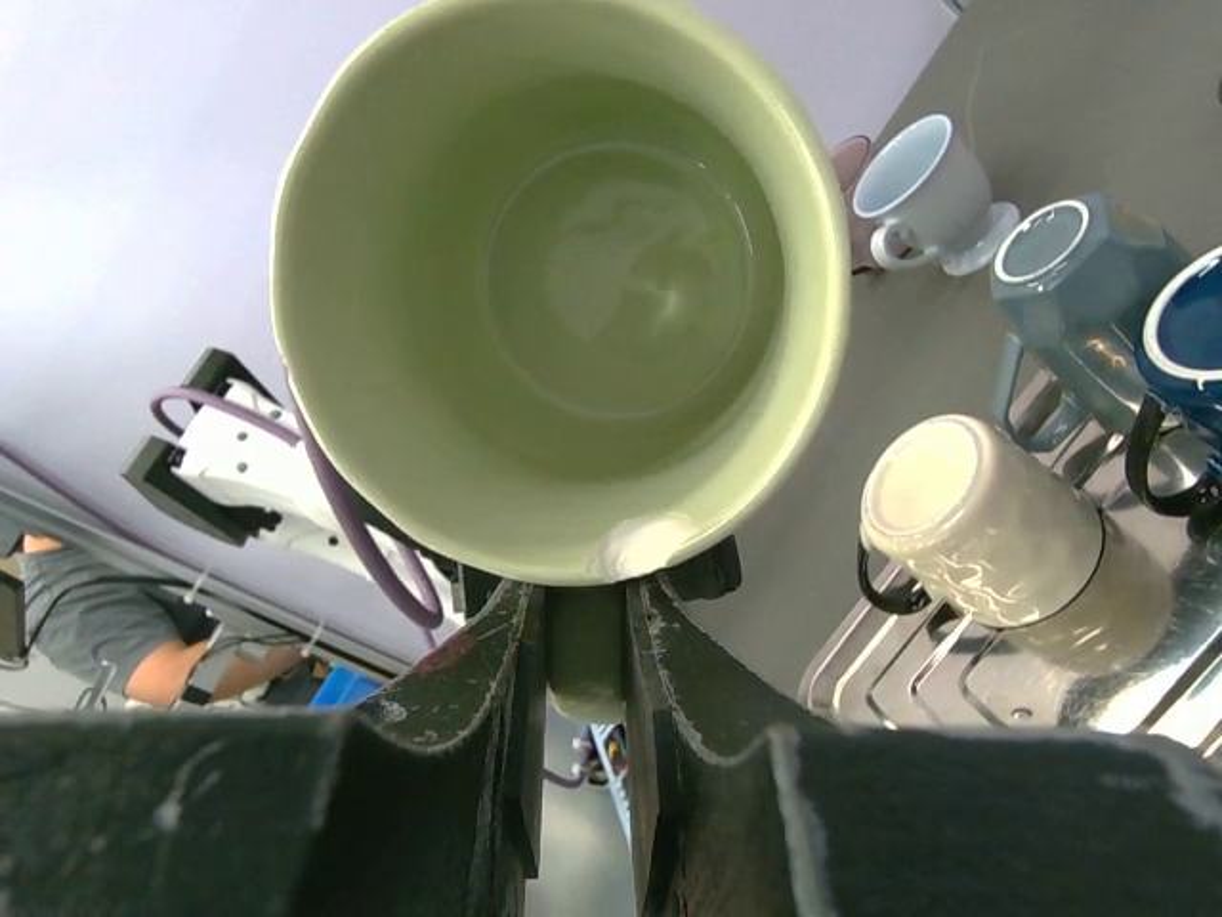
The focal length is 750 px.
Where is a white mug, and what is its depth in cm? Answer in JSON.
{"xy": [927, 191], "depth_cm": 51.2}
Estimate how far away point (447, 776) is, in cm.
4.3
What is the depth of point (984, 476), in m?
0.349
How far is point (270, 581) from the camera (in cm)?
84.5
